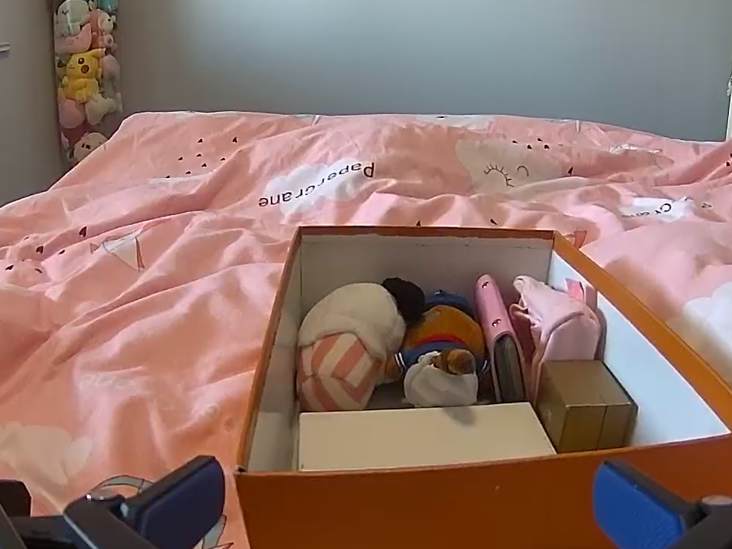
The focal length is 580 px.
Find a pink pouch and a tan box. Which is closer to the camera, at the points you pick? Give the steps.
Pink pouch: pixel (565, 322), depth ~ 36.9 cm
Tan box: pixel (585, 409), depth ~ 32.7 cm
Comparison: 32.7 < 36.9
Closer: tan box
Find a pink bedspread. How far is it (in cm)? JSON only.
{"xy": [80, 343], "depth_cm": 42.1}
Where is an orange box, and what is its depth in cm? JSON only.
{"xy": [479, 534], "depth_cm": 20.4}
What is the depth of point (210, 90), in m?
1.930
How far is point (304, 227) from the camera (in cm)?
44.0
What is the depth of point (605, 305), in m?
0.374
